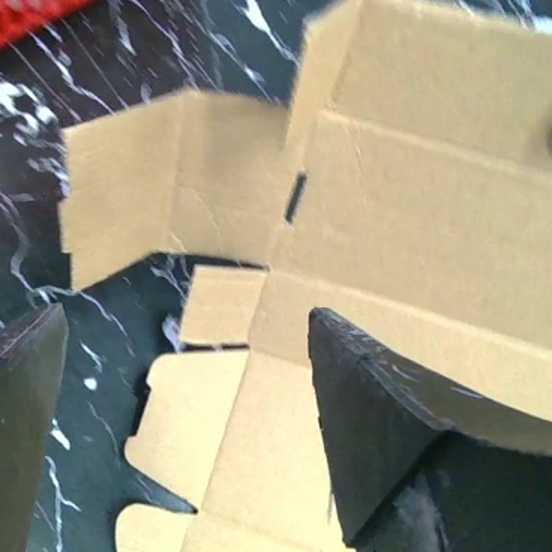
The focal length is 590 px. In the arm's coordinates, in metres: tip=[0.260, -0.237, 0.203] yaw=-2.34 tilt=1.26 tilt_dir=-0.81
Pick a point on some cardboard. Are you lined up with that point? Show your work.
Cardboard: pixel (504, 263)
Spot straight below the gripper: (141, 407)
Gap right in the image ≈ 0.139 m
Gap up in the image ≈ 0.046 m
Image right, in the arm's axes = (cos(yaw), sin(yaw)) = (cos(-2.34), sin(-2.34)) = (-0.696, -0.718)
Image up, in the arm's axes = (-sin(yaw), cos(yaw)) = (0.718, -0.696)
Move = gap right × image right + gap up × image up = 0.139 × (-0.696, -0.718) + 0.046 × (0.718, -0.696) = (-0.064, -0.132) m
Target = tip + move = (0.260, -0.237) + (-0.064, -0.132) = (0.196, -0.369) m
Distance to move = √((-0.064)² + (-0.132)²) = 0.147 m
Lined up (within 0.02 m)? 0.147 ≥ 0.02, so no
